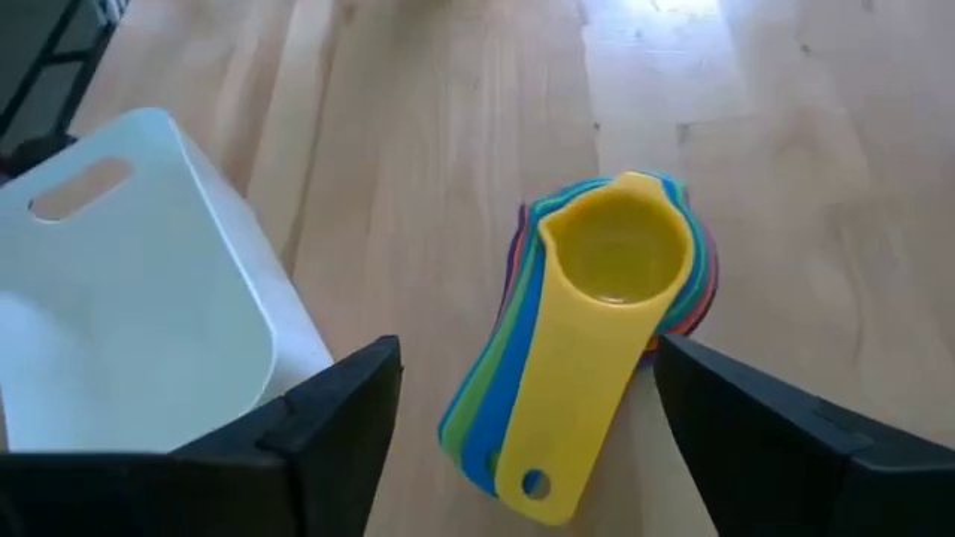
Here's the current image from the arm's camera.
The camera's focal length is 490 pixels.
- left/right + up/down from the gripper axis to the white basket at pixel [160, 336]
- Left: 19.9 centimetres, down: 8.0 centimetres
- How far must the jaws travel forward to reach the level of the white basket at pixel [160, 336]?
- 15.4 centimetres
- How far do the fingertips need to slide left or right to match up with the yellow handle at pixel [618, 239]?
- Right: 4.5 centimetres
